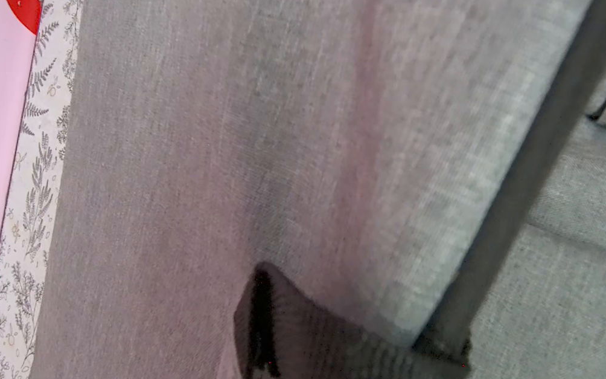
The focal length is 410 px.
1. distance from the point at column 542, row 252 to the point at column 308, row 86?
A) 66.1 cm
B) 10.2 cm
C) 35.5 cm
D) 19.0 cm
B)
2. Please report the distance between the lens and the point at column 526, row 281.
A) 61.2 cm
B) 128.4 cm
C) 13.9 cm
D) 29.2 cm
C)
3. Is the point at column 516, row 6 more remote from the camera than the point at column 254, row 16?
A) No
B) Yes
A)
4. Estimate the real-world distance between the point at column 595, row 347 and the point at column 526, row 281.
2.8 cm
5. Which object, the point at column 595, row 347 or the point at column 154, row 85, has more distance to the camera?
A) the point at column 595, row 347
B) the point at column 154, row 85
B)
